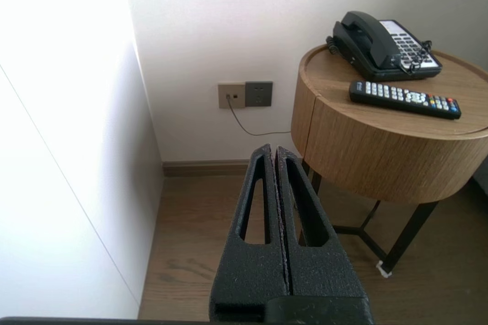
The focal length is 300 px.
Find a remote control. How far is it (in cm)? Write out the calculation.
Position in the image: (367, 93)
Edge pixels: (349, 89), (459, 110)
Span in the image = √((459 − 349)² + (110 − 89)²) = 112 px
True span ≈ 17.7 cm
Depth = focal length × true span / span in the image = 300 × 17.7 / 112 = 47.4 cm
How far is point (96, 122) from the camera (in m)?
0.543
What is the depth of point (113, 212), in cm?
61.6
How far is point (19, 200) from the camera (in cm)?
33.9
